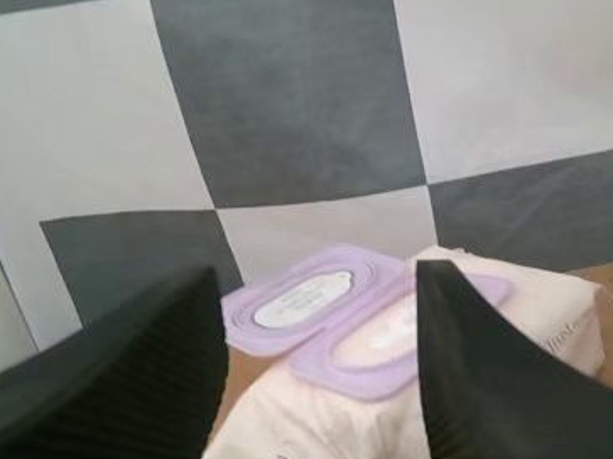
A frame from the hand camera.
Question: Judging from the image, how far is the spot at pixel [345, 324] from the lid near [301, 297]?
A) 8cm B) 2cm C) 5cm D) 3cm
Answer: C) 5cm

Question: Judging from the image, how far is the spot at pixel [480, 253] from the spot at pixel [90, 132]?
A) 174cm B) 52cm C) 29cm D) 95cm
Answer: C) 29cm

Question: Judging from the image, how far is the spot at pixel [547, 188] from the spot at pixel [534, 259]?
A) 3cm B) 1cm C) 5cm
Answer: C) 5cm

Question: Judging from the image, how far is the spot at pixel [362, 56] from the spot at pixel [406, 43]?
A) 5cm B) 3cm
Answer: B) 3cm

Question: Compute the depth of the spot at pixel [480, 253] in camera coordinates.
A) 15cm B) 45cm C) 79cm D) 26cm
Answer: B) 45cm

Question: Tell me the distance between the camera and the lid near [301, 297].
A) 23cm B) 35cm C) 10cm D) 16cm
Answer: B) 35cm

Question: Distance of the spot at pixel [90, 132] from the lens?
A) 25cm B) 93cm C) 48cm D) 13cm
Answer: C) 48cm

